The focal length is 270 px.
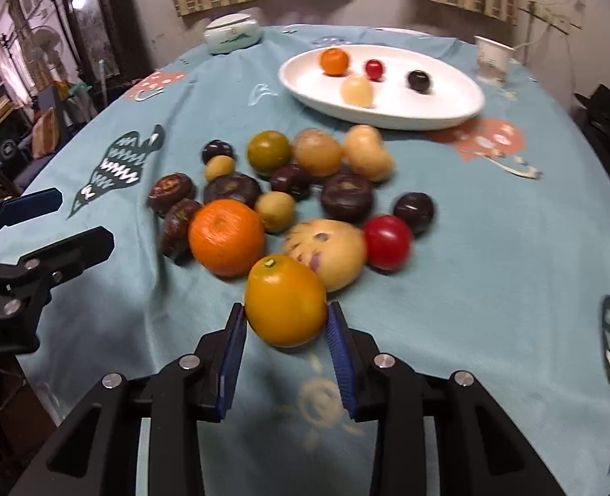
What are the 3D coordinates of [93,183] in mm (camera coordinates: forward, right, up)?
(249, -257, 78)

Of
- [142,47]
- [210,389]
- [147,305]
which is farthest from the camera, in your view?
[142,47]

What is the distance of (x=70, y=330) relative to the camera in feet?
0.470

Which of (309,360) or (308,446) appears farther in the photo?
(309,360)

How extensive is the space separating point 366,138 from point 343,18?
1121 mm

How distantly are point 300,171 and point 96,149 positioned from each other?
34.5 centimetres

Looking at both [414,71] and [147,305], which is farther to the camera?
[414,71]

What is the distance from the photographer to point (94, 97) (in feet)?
3.985

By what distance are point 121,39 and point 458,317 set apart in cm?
183.6

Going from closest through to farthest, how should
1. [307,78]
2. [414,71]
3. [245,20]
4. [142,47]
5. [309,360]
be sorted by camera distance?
1. [309,360]
2. [414,71]
3. [307,78]
4. [245,20]
5. [142,47]

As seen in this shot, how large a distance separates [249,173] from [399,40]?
20.37 inches

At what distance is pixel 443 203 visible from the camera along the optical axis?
18.5 cm

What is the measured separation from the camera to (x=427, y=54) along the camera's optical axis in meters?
0.401

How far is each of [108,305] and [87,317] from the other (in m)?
0.023

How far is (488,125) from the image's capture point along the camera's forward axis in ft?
0.809

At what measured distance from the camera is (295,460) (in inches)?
4.04

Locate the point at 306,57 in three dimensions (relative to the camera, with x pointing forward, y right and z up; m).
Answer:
(0.320, 0.006, 0.272)

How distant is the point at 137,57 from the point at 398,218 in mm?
1811

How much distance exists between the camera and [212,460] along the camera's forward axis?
10.1 centimetres

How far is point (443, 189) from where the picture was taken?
0.629ft

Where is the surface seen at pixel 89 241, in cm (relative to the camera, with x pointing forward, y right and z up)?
(9.9, -10.2, 0.2)

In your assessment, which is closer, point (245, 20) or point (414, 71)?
point (414, 71)

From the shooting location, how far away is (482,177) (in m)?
0.192
